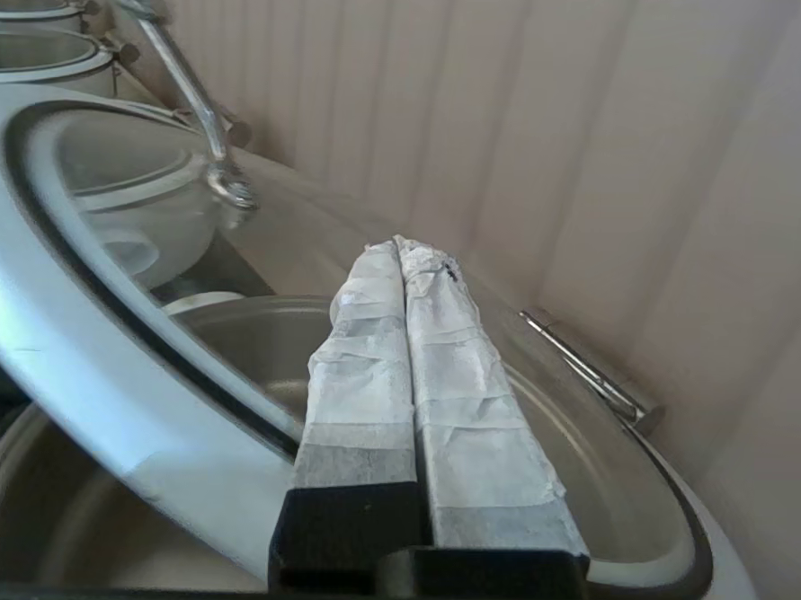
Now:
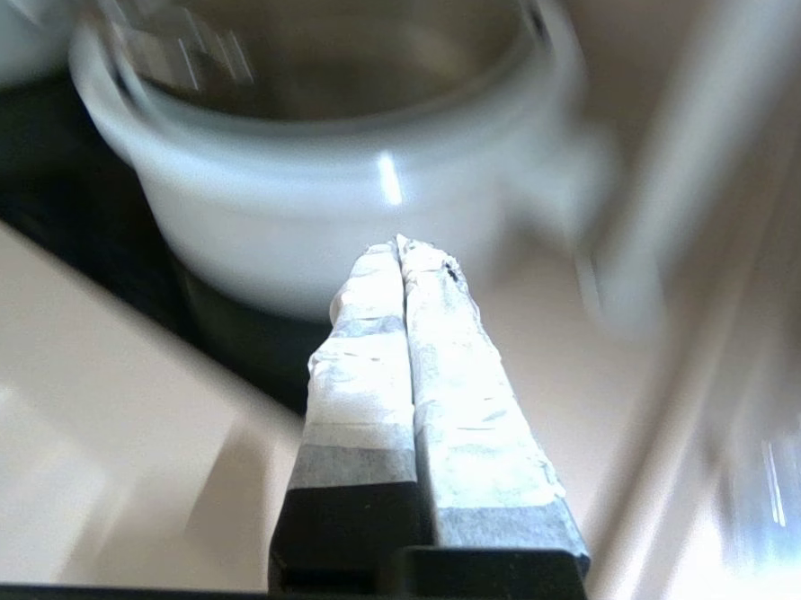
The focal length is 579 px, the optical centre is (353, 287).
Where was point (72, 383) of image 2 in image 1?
out of view
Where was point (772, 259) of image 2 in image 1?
out of view
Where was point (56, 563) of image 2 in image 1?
out of view
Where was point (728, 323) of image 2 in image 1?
out of view
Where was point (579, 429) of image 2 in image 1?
out of view
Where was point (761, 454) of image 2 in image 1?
out of view
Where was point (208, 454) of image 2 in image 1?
out of view
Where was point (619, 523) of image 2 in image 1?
out of view
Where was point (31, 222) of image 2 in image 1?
out of view
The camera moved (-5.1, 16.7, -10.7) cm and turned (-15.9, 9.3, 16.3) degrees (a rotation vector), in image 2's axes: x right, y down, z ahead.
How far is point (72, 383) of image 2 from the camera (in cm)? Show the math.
In image 1: out of view, so can't triangulate
Depth by eye ≈ 36.9 cm
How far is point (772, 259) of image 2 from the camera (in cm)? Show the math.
In image 1: out of view, so can't triangulate
Depth by eye ≈ 43.7 cm
